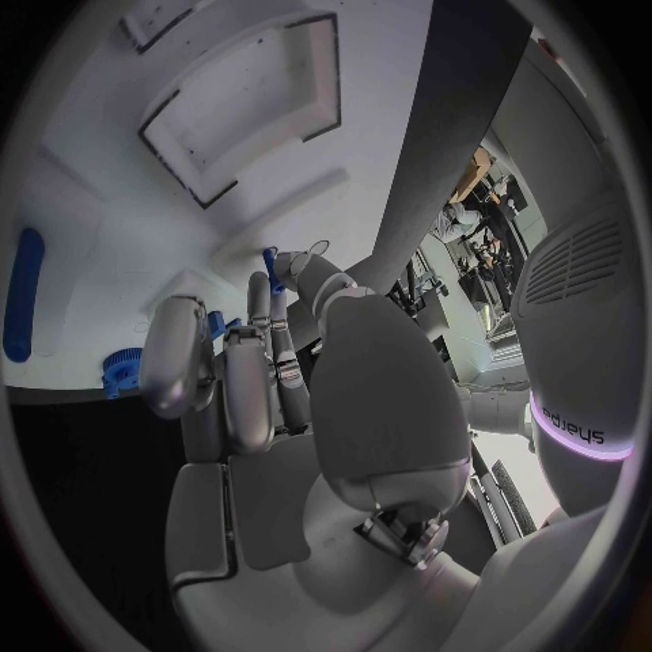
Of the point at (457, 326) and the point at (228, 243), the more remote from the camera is the point at (457, 326).
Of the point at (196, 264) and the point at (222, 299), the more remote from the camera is the point at (222, 299).
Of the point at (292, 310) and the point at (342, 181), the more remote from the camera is the point at (292, 310).
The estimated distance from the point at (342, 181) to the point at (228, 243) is 0.084 metres.
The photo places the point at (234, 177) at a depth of 0.061 metres.
